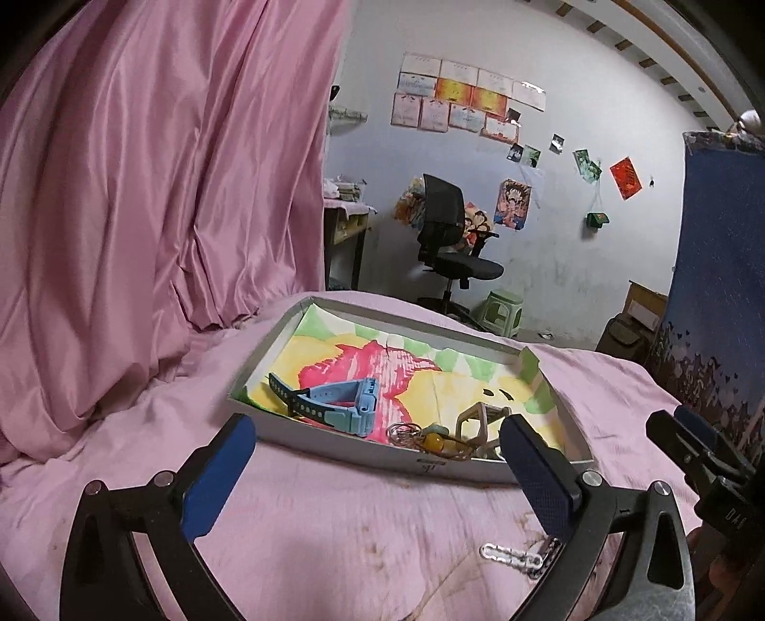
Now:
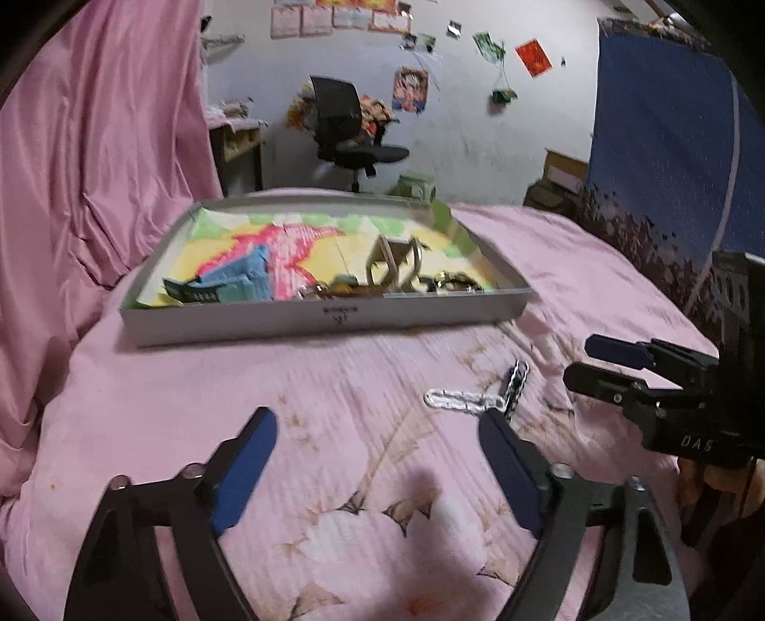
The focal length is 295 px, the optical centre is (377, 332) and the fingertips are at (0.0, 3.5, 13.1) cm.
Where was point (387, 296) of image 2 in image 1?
[473, 459]
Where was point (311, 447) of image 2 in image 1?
[383, 574]
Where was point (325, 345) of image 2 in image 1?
[409, 486]
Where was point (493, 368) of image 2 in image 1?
[541, 529]
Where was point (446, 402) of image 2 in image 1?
[496, 556]
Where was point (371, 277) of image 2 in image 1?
[460, 430]
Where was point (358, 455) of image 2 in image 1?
[418, 587]
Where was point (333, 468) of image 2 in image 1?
[397, 594]
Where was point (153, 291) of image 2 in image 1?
[256, 379]
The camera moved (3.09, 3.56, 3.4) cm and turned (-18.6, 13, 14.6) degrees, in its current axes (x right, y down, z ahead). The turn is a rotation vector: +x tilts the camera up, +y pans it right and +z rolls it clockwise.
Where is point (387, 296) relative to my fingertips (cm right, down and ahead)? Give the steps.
Match in image 1: (473, 459)
Lens distortion: too large to triangulate
Depth: about 20.0 cm
Right of the camera = (x - centre x) * depth / focal length = (387 - 377) * 20.0 / 295 = 0.7 cm
Down from the camera = (y - centre y) * depth / focal length = (296 - 332) * 20.0 / 295 = -2.4 cm
From the fingertips = (right, down, depth) - fingertips = (0.7, -2.4, 20.0) - (0.0, 3.5, 13.1) = (0.7, -5.9, 6.9) cm
Between the fingers? no
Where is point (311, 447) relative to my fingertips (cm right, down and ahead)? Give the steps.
Match in image 1: (383, 574)
Lens distortion: too large to triangulate
Depth: about 13.3 cm
Right of the camera: about -3.2 cm
Down from the camera: about 5.6 cm
From the fingertips = (right, down, depth) - fingertips = (-3.2, 5.6, 13.3) - (0.0, 3.5, 13.1) = (-3.2, 2.1, 0.2) cm
Between the fingers? no
